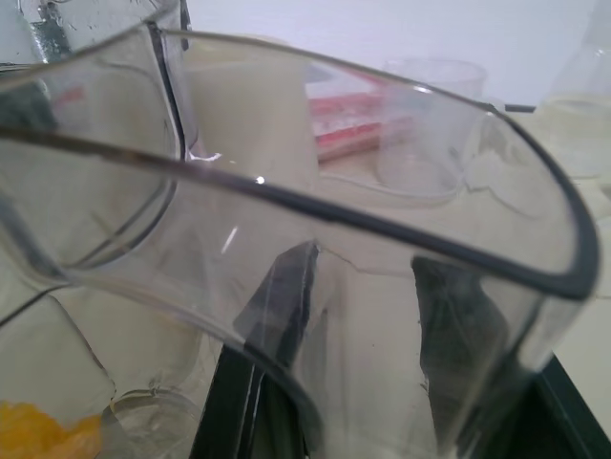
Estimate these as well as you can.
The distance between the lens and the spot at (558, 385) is 6.4 cm.
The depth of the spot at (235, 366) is 6.3 cm.
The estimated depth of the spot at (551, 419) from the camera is 6.0 cm.
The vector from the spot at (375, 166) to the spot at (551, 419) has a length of 26.7 cm.
